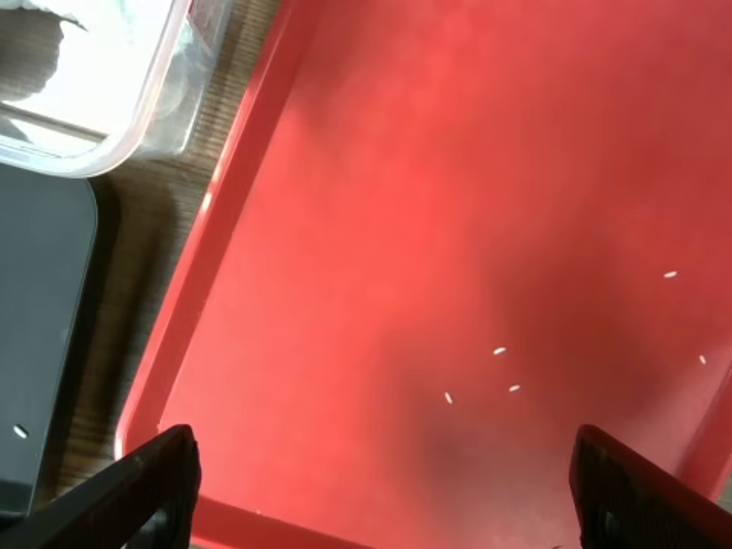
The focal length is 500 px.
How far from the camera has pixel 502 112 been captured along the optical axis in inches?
9.03

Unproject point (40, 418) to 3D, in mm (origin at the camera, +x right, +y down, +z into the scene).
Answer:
(-148, 66, 230)

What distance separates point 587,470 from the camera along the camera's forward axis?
0.09 metres

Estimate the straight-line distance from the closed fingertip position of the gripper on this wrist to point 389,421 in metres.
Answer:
0.16

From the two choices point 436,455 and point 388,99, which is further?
point 436,455

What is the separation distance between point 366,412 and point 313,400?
0.089 ft

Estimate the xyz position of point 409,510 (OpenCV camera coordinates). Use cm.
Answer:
(2.3, 12.3, 25.7)

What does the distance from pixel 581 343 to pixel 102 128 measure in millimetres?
246

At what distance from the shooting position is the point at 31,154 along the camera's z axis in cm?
12.2

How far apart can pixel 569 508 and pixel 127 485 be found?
0.26 m

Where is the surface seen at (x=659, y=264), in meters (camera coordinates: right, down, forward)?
(0.152, -0.005, 0.247)

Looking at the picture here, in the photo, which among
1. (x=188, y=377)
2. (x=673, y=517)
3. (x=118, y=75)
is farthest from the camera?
(x=188, y=377)

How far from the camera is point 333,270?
0.23 meters

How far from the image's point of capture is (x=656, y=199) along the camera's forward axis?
24.2 cm

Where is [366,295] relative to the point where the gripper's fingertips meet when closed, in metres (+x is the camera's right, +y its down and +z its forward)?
(-0.003, -0.024, 0.142)

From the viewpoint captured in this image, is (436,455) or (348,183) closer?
(348,183)

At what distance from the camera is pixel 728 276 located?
251 millimetres

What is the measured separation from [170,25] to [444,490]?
0.777 feet

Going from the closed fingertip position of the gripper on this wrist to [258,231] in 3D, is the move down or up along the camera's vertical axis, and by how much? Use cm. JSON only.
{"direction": "up", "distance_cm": 5.4}

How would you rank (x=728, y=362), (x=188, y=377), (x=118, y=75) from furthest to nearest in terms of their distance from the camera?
(x=728, y=362), (x=188, y=377), (x=118, y=75)

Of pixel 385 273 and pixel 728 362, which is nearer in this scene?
pixel 385 273

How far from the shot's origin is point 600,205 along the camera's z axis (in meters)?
0.24

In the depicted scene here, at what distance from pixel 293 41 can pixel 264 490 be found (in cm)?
21.2

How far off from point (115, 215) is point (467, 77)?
0.559ft

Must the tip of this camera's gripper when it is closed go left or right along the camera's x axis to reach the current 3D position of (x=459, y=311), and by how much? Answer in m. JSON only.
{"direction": "right", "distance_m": 0.043}

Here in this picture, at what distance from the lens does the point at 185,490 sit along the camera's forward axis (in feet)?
0.30

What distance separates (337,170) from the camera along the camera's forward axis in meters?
0.23
